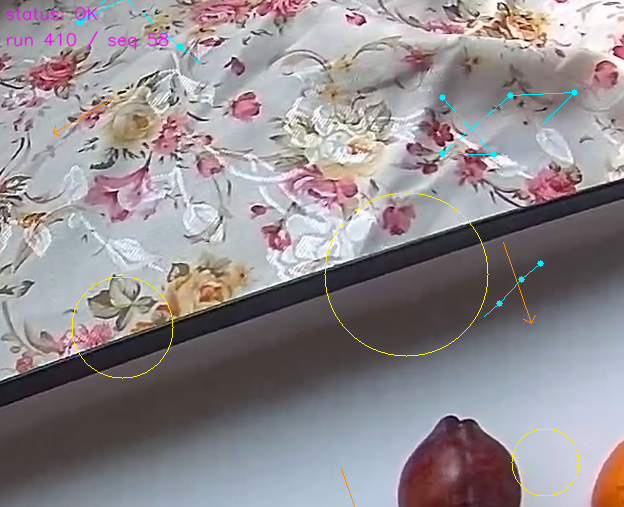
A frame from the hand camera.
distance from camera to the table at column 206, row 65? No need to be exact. 29 cm
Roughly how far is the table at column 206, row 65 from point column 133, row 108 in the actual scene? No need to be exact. 4 cm
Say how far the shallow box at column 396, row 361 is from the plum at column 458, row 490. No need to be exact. 6 cm
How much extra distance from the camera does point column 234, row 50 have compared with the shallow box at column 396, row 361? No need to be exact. 7 cm
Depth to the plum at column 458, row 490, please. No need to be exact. 18 cm
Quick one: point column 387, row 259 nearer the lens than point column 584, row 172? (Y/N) Y
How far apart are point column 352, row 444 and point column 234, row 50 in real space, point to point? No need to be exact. 17 cm
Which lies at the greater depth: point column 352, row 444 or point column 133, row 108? point column 133, row 108
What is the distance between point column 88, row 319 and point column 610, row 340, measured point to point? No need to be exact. 18 cm
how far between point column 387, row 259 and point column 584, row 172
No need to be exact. 12 cm
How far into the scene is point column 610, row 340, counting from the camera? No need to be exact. 24 cm
